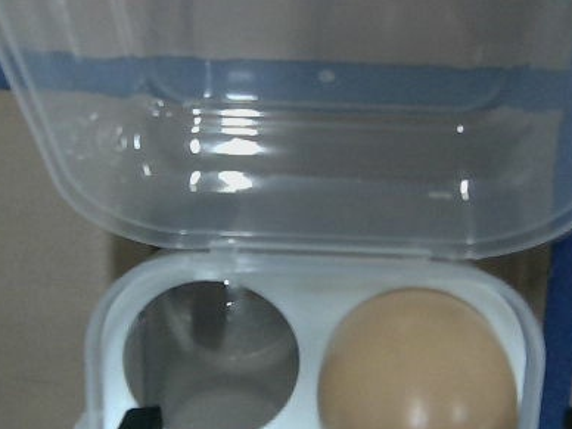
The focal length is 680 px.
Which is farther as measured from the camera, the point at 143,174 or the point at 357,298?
the point at 143,174

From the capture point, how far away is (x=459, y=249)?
0.583 feet

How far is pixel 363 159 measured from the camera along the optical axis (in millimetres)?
175

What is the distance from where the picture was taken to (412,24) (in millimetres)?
169

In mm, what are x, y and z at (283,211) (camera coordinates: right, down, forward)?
(-1, -1, 172)

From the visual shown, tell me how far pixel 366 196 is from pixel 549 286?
5.6 centimetres

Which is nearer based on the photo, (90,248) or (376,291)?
(376,291)

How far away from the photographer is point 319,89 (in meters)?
0.172

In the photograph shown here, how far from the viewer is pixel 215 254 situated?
150 mm

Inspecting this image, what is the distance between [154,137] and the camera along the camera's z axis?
176mm

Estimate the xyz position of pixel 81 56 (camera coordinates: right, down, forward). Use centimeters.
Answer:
(-5.1, -4.0, 17.2)

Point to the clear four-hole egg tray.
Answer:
[257,302]

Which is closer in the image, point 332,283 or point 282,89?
point 332,283

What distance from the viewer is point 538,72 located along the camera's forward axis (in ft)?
0.564

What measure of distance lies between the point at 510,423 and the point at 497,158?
0.230ft

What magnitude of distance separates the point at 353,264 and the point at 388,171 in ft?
0.121

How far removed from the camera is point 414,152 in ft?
0.574
